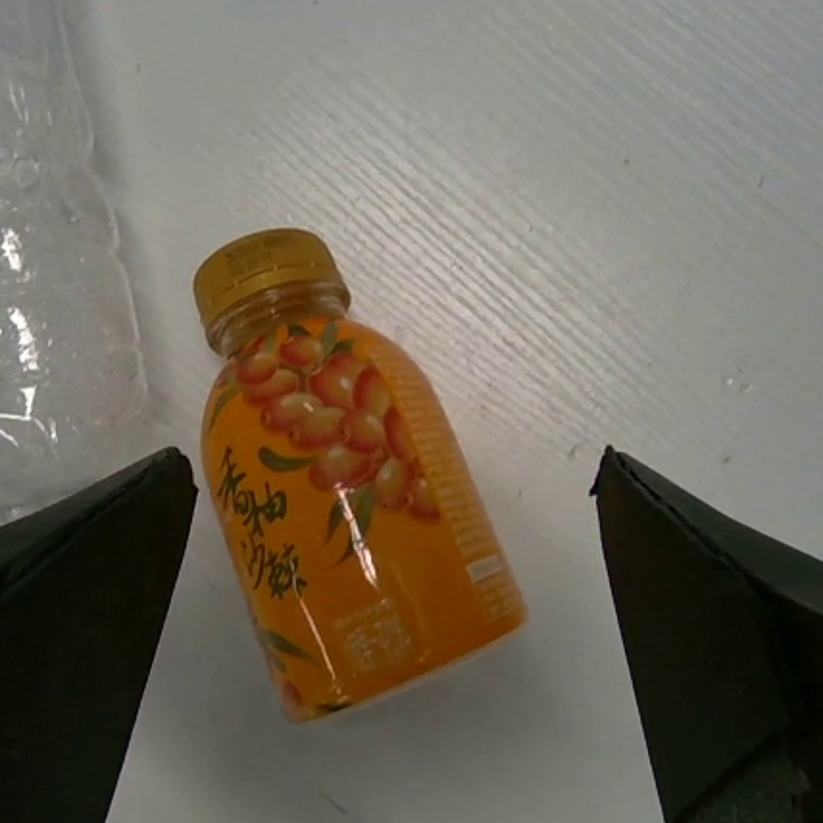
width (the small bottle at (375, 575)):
57 millimeters
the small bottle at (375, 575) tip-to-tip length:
113 millimeters
